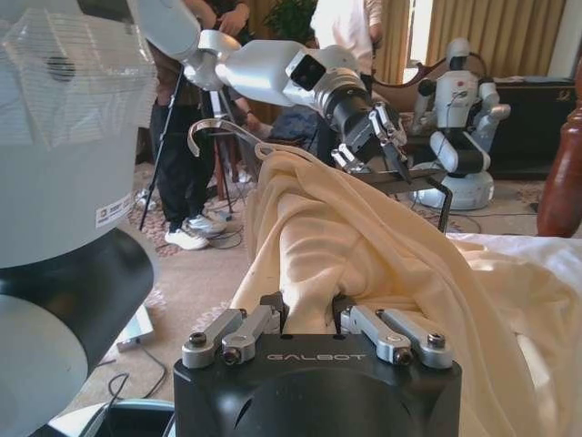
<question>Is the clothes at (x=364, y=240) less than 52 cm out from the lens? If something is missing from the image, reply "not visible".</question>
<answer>yes</answer>
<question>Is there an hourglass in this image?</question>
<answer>no</answer>
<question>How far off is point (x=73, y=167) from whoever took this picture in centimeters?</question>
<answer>about 30.4 cm</answer>
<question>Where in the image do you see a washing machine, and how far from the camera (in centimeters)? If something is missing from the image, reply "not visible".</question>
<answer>not visible</answer>
